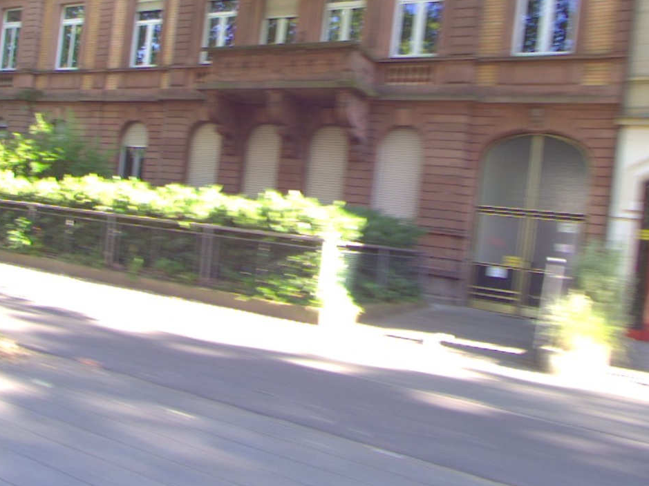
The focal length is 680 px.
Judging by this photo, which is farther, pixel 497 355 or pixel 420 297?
pixel 420 297

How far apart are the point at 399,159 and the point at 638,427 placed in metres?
10.5

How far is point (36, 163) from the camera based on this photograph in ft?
52.8

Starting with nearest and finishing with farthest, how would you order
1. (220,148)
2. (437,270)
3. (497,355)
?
1. (497,355)
2. (437,270)
3. (220,148)

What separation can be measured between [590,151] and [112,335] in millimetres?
10950

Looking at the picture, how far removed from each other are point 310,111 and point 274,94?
1.26m

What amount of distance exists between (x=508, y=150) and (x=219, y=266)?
7.53 meters

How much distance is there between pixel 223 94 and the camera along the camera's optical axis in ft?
57.6

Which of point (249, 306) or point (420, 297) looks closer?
point (249, 306)

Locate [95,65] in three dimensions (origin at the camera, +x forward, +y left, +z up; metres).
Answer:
(21.32, 7.37, 5.47)

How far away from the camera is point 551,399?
7.58m

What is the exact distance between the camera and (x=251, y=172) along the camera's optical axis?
18.5 meters

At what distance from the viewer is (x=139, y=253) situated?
41.8 ft

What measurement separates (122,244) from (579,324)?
8208mm

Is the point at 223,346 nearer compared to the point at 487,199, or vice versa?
the point at 223,346

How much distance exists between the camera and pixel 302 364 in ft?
24.7

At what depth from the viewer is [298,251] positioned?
11.1 meters

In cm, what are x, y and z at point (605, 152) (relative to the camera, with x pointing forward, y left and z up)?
(1463, -577, 180)

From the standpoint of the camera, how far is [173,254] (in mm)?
12336

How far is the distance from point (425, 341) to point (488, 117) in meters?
7.02

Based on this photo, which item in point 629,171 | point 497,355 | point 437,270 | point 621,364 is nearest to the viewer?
point 497,355

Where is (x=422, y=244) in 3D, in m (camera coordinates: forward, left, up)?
(16.02, -2.24, -0.03)

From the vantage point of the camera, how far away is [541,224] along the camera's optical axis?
15.4 m
